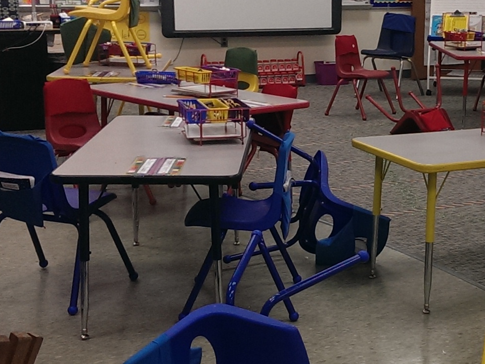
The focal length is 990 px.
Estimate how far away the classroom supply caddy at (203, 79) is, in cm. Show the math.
Endpoints: (177, 78), (238, 79)
True size ≈ 31.9 cm
Size in the image = √((238 − 177)² + (79 − 78)²) = 61 px
Depth = focal length × true size ÷ size in the image = 990 × 31.9 ÷ 61 = 517.7 cm
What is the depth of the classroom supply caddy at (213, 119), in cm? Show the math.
Endpoints: (180, 115), (249, 115)
True size ≈ 27.8 cm
Size in the image = 249 − 180 = 69 px
Depth = focal length × true size ÷ size in the image = 990 × 27.8 ÷ 69 = 398.9 cm
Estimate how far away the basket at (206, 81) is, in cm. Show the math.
Endpoints: (178, 80), (238, 81)
True size ≈ 31.2 cm
Size in the image = √((238 − 178)² + (81 − 80)²) = 60 px
Depth = focal length × true size ÷ size in the image = 990 × 31.2 ÷ 60 = 514.8 cm
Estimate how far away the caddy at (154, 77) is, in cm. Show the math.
Endpoints: (134, 76), (177, 77)
True size ≈ 23.3 cm
Size in the image = √((177 − 134)² + (77 − 76)²) = 43 px
Depth = focal length × true size ÷ size in the image = 990 × 23.3 ÷ 43 = 536.4 cm
